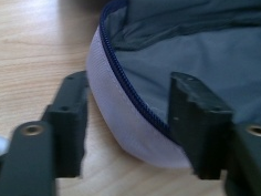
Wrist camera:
[request] How distant is the point at 32,141 from the point at 210,128 (mm)? Answer in JSON.
[reply] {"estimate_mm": 52}
[request] In this picture, how far from the camera is the point at 135,18 (mm)? Answer in JSON.
[reply] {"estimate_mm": 171}
[request] The point at 32,141 vs the point at 257,21, which is nearer the lens? Answer in JSON.
[reply] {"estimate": "point at 32,141"}
[request] I need the actual distance from the point at 43,128 to the point at 116,155, not the on-screen one. Report lengths in mm. Answer in JSON.
[reply] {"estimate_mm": 79}
[request] Depth of the point at 116,155 from the viewer (mm)? Answer in JSON.
[reply] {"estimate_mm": 141}
